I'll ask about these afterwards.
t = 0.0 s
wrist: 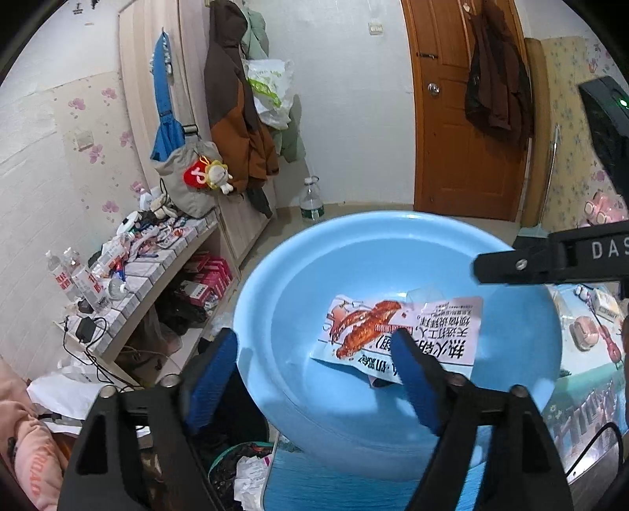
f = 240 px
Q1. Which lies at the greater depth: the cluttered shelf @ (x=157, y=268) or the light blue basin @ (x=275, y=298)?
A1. the cluttered shelf

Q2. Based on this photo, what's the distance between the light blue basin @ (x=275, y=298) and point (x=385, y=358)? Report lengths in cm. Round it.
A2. 10 cm

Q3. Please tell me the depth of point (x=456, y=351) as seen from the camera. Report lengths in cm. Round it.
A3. 13 cm

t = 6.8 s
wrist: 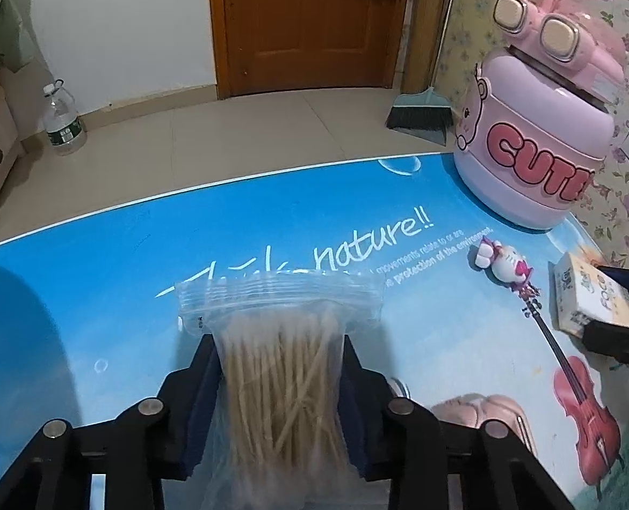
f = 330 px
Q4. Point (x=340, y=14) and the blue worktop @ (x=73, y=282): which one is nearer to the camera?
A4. the blue worktop @ (x=73, y=282)

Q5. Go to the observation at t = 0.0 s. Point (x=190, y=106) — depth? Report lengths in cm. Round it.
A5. 69 cm

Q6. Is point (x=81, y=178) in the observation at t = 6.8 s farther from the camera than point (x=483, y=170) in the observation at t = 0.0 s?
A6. no

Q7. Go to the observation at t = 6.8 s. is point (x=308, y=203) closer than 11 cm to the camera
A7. no

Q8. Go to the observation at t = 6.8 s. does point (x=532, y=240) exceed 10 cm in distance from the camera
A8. yes

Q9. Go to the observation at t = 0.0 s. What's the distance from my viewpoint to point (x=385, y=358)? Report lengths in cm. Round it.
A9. 17 cm

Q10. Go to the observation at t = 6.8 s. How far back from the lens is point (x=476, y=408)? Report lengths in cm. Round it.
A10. 10 cm

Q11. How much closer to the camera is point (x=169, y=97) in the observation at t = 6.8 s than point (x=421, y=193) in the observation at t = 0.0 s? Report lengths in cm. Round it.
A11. 24 cm

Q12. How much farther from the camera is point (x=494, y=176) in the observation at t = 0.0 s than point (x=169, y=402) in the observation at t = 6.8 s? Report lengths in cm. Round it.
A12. 116 cm

